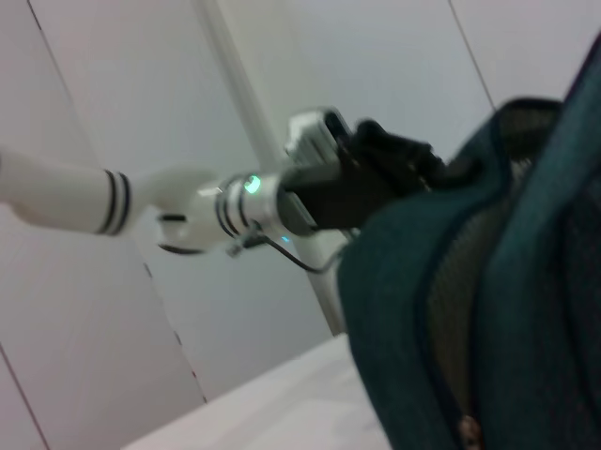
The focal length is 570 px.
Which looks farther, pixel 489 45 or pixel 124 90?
pixel 124 90

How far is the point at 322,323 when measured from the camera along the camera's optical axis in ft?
4.644

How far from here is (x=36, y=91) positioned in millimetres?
1356

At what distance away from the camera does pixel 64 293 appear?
138.8 cm

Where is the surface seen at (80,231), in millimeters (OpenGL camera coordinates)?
(-195, -4, -492)

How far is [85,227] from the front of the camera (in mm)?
489

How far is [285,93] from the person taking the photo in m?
1.178

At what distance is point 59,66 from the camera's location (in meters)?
1.357

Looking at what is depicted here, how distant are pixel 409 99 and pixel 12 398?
3.807 ft

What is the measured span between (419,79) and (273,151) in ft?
2.066

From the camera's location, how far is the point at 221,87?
4.453 feet

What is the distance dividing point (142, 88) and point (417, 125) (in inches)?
30.98

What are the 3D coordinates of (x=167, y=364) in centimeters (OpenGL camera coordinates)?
(-34.6, -34.2, -141.7)

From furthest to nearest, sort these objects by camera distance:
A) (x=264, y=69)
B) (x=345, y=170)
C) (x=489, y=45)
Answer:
(x=264, y=69) > (x=489, y=45) > (x=345, y=170)

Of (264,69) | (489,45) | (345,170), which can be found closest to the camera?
(345,170)

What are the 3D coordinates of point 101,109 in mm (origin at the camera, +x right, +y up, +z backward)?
(-489, 280, -1365)

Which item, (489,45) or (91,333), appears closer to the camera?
(489,45)

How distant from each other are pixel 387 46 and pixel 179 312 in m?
0.873

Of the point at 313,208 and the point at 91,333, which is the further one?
the point at 91,333

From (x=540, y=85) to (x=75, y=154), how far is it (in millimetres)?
1105

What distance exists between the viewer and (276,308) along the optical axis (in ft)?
4.628

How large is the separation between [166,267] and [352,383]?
34.93 inches

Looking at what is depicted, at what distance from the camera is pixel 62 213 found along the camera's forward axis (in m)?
0.472
